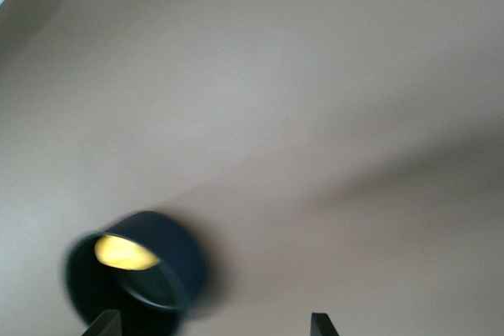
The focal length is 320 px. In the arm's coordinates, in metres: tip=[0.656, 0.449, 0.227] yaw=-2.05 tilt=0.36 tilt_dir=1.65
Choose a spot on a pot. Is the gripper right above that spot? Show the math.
Pot: pixel (180, 259)
Going straight down, the gripper lands at: (287, 198)
Gap right in the picture ≈ -0.116 m
Gap up in the picture ≈ -0.072 m
Picture right, in the arm's axes = (cos(yaw), sin(yaw)) = (cos(-2.05), sin(-2.05)) = (-0.461, -0.887)
Picture up, in the arm's axes = (-sin(yaw), cos(yaw)) = (0.887, -0.461)
Move = gap right × picture right + gap up × picture up = -0.116 × (-0.461, -0.887) + (-0.072) × (0.887, -0.461) = (-0.010, 0.136) m
Target = tip + move = (0.656, 0.449) + (-0.010, 0.136) = (0.646, 0.585) m
Distance to move = √((-0.010)² + 0.136²) = 0.136 m
Lined up (within 0.02 m)? 0.136 ≥ 0.02, so no
